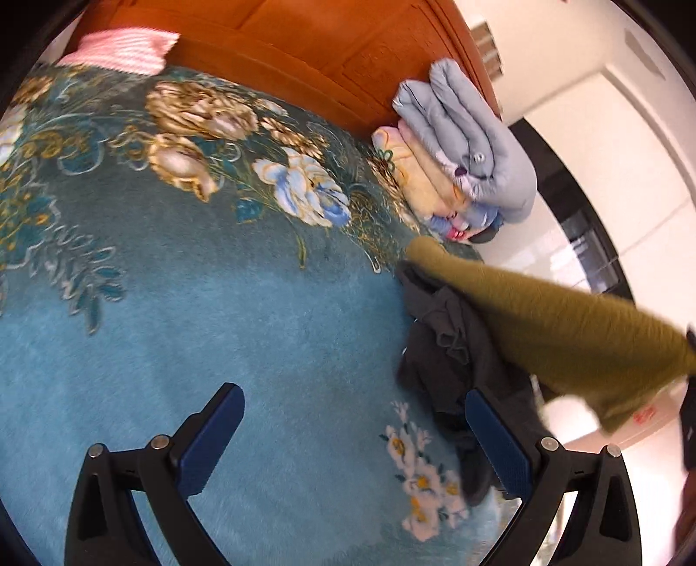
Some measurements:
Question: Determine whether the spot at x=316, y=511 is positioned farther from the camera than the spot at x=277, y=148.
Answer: no

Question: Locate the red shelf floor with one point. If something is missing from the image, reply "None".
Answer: None

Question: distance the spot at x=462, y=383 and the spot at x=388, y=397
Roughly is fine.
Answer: The spot at x=388, y=397 lies at a distance from the spot at x=462, y=383 of about 107 millimetres.

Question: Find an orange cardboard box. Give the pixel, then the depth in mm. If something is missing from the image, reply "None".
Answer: None

